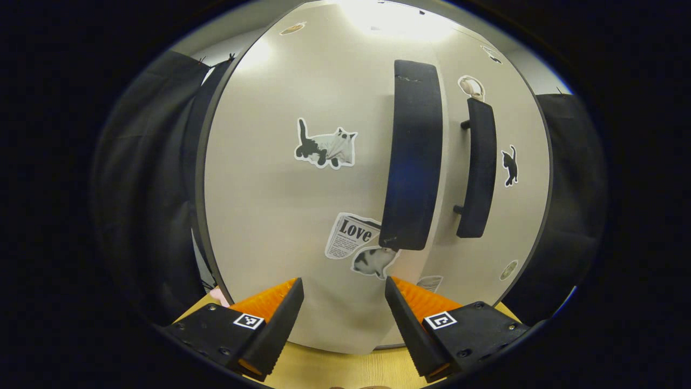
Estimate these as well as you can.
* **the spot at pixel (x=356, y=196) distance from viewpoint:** 5.6 inches.
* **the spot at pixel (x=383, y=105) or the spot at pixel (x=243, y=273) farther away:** The spot at pixel (x=243, y=273).
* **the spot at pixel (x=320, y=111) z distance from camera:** 5.2 inches.
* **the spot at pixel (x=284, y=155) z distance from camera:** 5.6 inches.
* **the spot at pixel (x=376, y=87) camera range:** 4.9 inches.
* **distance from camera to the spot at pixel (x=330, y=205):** 5.7 inches.
